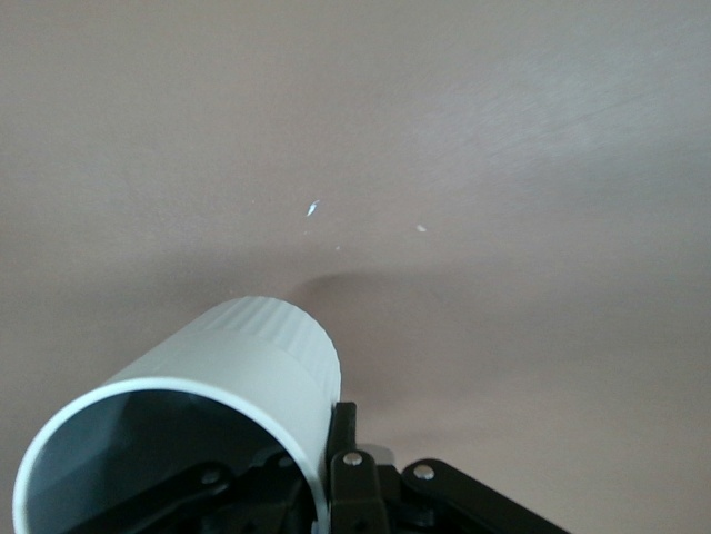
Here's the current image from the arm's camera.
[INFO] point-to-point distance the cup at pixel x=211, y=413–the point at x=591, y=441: 225 millimetres
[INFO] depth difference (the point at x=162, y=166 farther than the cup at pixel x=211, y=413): 48 millimetres
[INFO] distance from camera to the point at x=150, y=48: 233 millimetres
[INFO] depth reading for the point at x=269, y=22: 231 millimetres
